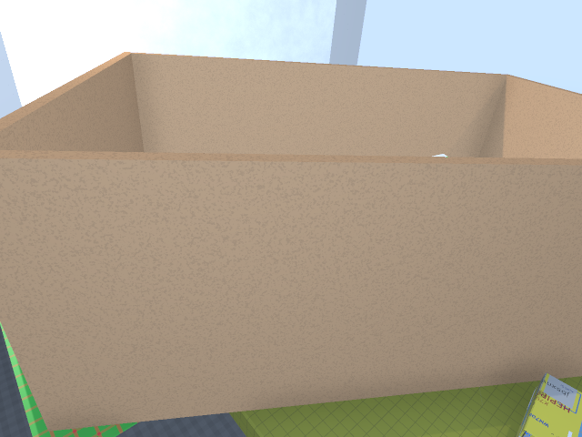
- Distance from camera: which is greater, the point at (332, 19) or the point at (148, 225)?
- the point at (332, 19)
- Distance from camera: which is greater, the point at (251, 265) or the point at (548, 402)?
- the point at (548, 402)
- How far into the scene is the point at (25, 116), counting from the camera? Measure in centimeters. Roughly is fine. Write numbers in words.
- twenty-four centimetres
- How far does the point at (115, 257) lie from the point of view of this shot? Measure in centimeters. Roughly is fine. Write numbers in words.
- twenty-one centimetres
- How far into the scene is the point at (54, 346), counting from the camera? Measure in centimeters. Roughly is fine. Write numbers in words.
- twenty-four centimetres
